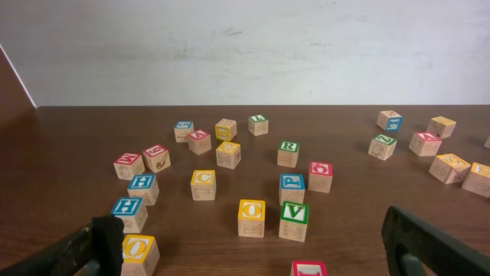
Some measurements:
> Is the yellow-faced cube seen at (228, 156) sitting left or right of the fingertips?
left
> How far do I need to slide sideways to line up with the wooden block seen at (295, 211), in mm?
57 millimetres right
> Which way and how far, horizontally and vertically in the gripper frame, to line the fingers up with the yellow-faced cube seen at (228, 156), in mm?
26 millimetres left; 125 millimetres down
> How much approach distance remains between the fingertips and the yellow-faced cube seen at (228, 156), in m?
0.268 metres
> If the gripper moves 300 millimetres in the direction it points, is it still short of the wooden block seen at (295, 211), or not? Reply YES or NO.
NO
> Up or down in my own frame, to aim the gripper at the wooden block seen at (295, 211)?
down
